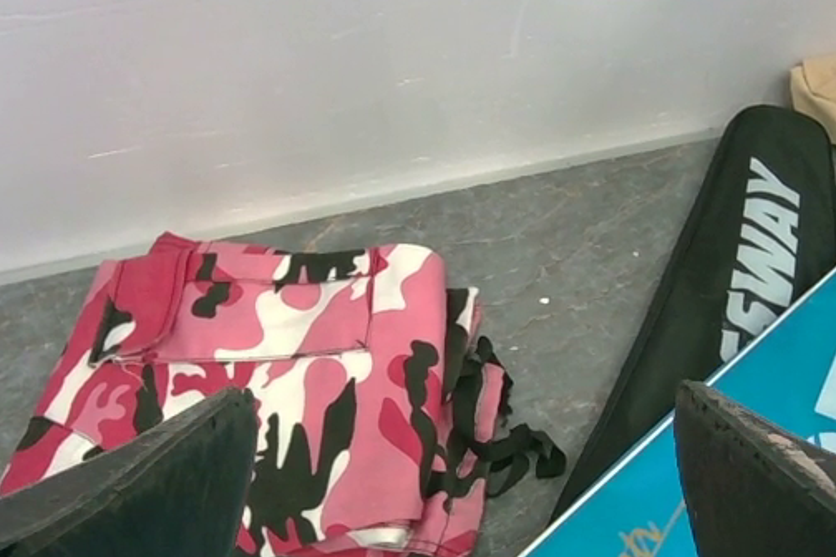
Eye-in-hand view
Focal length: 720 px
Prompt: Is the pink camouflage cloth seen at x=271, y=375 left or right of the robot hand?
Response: left

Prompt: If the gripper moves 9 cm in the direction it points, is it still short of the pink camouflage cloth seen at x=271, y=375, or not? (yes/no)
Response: Yes.

